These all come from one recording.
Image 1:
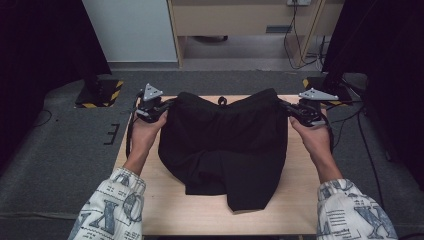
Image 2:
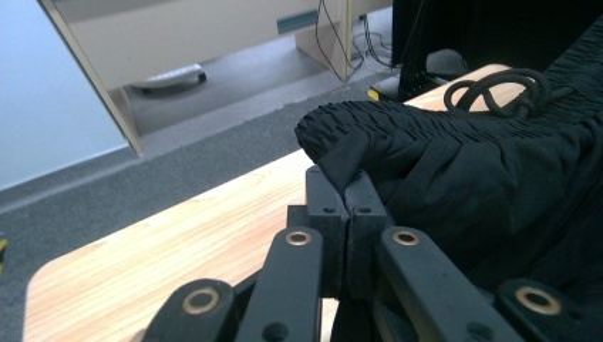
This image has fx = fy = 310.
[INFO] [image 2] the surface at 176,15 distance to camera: 116.4cm
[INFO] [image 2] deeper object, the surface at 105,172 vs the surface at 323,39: the surface at 323,39
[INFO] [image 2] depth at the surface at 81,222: 114.0cm
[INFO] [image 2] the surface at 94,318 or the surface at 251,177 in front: the surface at 94,318
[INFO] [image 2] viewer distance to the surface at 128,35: 113.0cm
